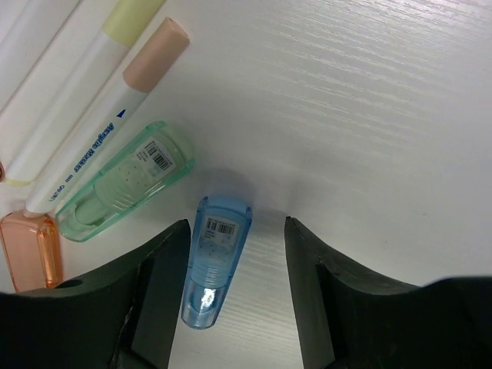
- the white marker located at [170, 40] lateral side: left
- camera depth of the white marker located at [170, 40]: 0.122 meters
